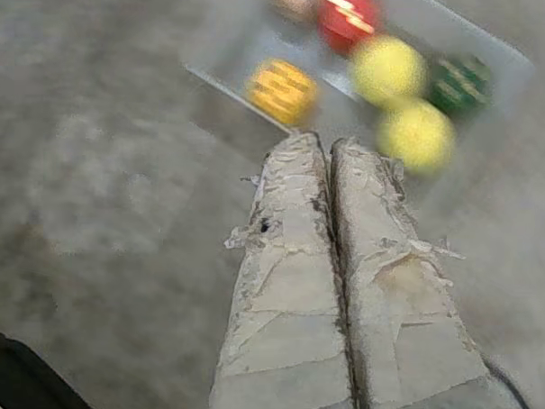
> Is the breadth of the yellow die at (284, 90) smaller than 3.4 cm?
no
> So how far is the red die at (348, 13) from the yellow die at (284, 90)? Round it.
9 cm
